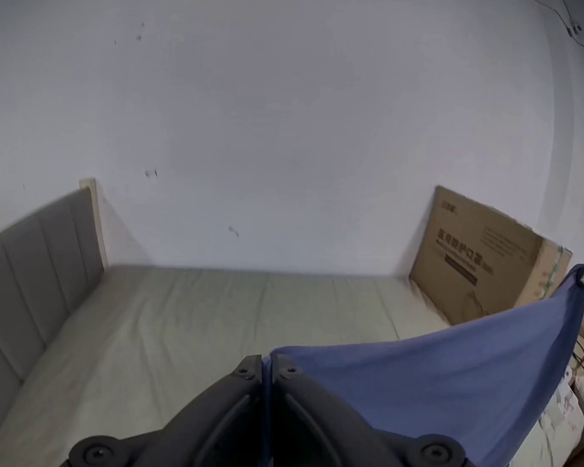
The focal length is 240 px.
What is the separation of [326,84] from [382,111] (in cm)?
25.7

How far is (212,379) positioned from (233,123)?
81.7 centimetres

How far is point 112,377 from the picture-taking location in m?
0.402

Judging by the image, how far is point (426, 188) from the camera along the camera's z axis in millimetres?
1056

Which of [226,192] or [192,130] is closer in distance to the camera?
[192,130]

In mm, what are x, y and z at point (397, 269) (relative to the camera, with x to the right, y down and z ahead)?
(563, 176, 1195)

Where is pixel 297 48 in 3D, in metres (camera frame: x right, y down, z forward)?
(0.038, -0.691, 0.737)

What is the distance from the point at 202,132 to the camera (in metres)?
0.790

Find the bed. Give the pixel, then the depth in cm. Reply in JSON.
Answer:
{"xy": [210, 321], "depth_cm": 67.8}

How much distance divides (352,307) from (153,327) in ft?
2.314

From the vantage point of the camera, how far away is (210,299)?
78.2 cm

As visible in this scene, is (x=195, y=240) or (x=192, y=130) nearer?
(x=192, y=130)

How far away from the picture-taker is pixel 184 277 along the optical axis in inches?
34.75

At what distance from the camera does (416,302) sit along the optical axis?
38.54 inches

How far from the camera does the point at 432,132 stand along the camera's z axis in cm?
95.5

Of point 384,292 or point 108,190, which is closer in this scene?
point 108,190

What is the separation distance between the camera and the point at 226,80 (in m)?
0.738

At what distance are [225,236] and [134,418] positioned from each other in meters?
0.732
